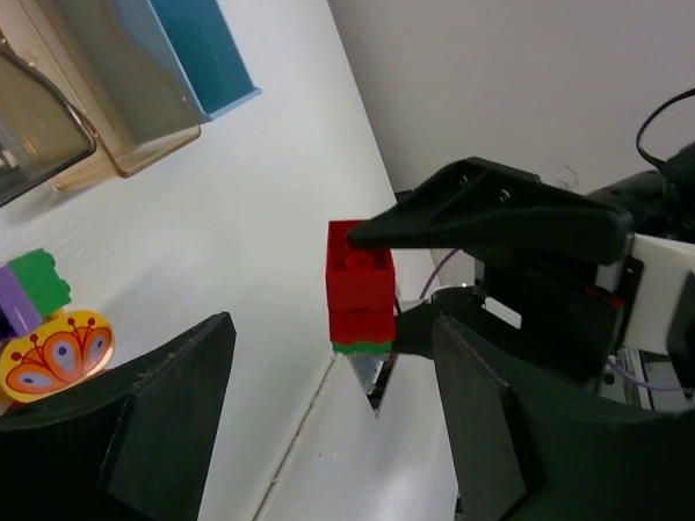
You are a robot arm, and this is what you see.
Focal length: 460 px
<question>How far apart are the spot at pixel (x=55, y=347) and the spot at pixel (x=312, y=263) in real space, point to point?</question>
<answer>32.3 cm.</answer>
<question>For this image, determine the depth of the spot at pixel (x=55, y=347).</question>
<answer>24.3 cm.</answer>
<question>What's the depth to the spot at pixel (x=41, y=328)?</question>
<answer>23.8 cm.</answer>
<question>Along the viewing direction, how far away is the spot at pixel (x=591, y=233)?</question>
<answer>18.7 cm.</answer>
